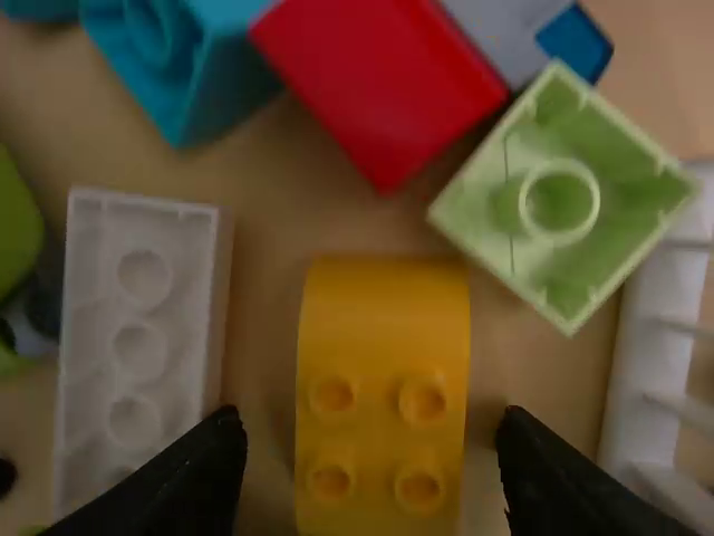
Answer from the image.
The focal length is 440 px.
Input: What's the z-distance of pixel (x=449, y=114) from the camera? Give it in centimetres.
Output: 6.9
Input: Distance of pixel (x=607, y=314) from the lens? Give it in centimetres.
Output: 9.6
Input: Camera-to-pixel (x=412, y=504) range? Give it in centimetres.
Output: 7.9
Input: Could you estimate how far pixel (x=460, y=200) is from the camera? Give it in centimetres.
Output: 8.0
